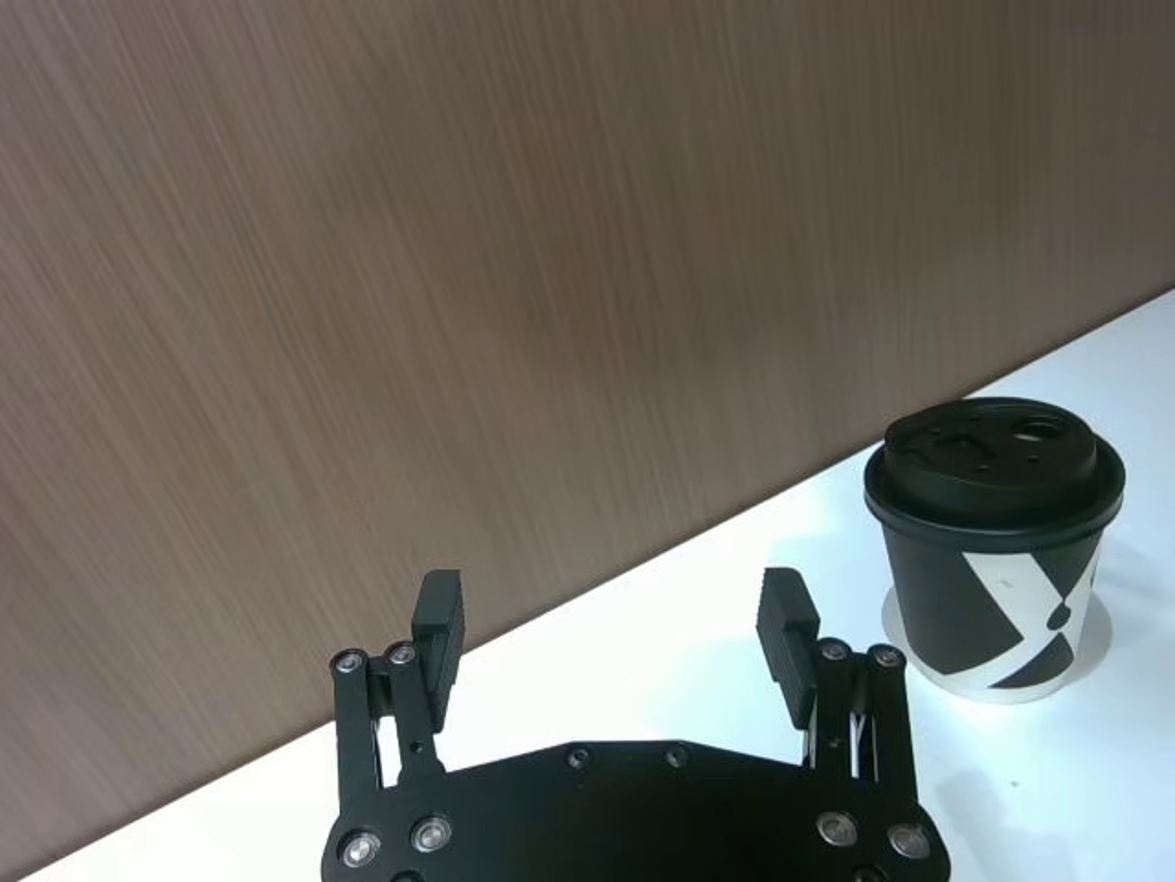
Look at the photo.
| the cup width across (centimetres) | 8.3 |
